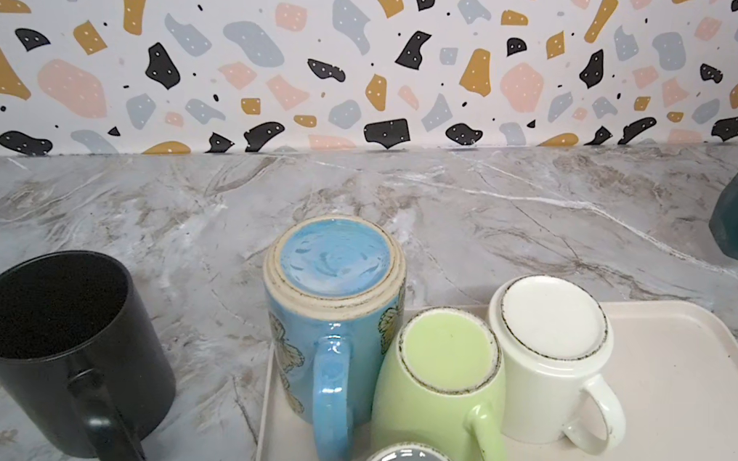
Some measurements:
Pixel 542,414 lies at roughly 12 inches from the camera.
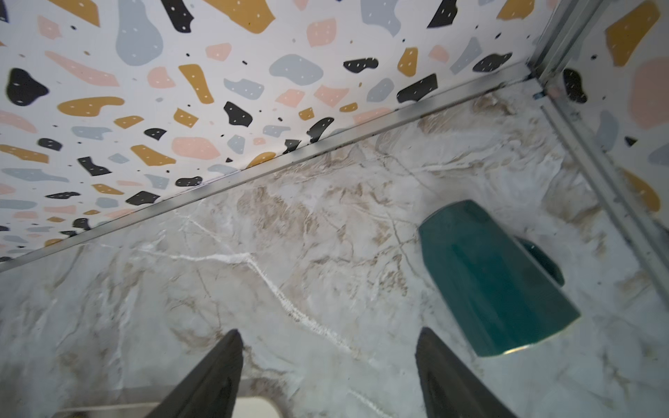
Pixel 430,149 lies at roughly 12 inches from the camera.
